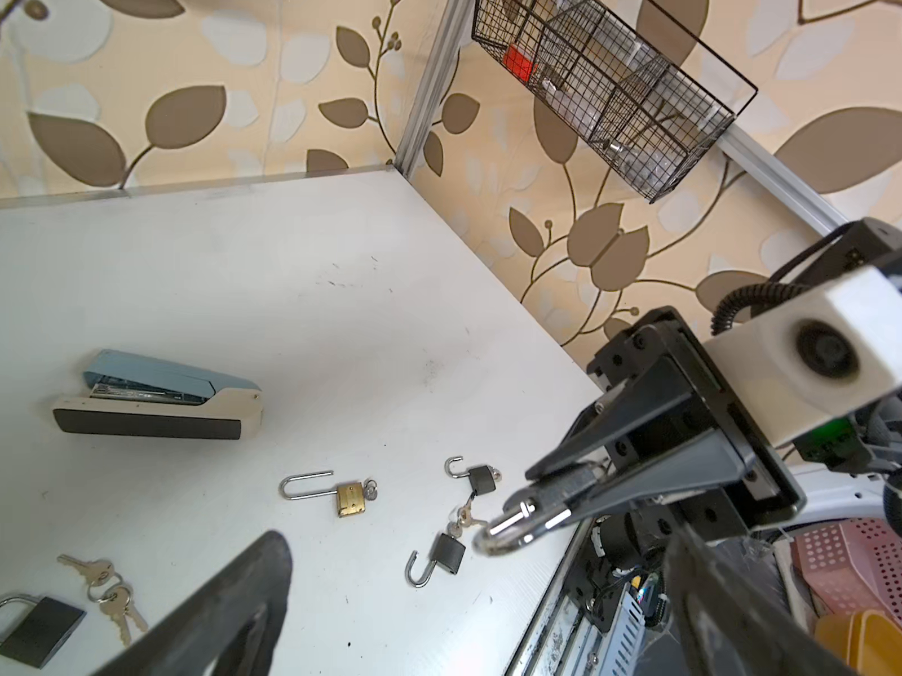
Query: Which direction in the picture, left or right, would the stapler travel if it were pushed directly toward the gripper?
Result: right
Query: When the stapler is dragged toward the photo's centre, which side of it leads, right or left?
Result: right
